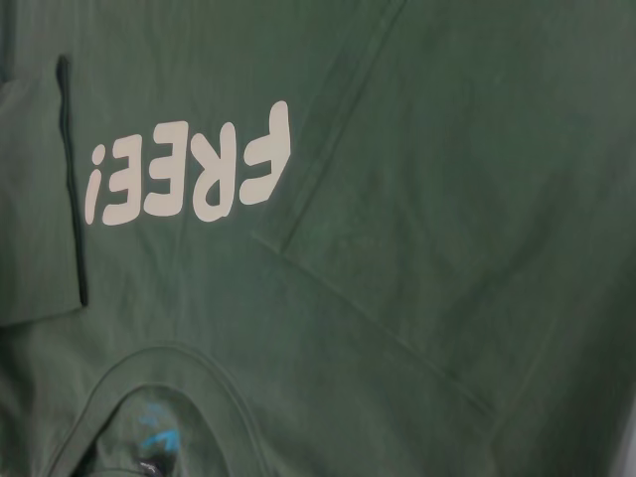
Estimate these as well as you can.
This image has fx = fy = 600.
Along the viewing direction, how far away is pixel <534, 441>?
198 mm

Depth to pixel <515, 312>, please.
207 mm

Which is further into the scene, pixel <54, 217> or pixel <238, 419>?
pixel <54, 217>

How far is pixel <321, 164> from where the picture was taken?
270 mm

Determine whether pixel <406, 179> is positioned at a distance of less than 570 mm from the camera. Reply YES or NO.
YES

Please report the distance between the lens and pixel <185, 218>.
327 mm

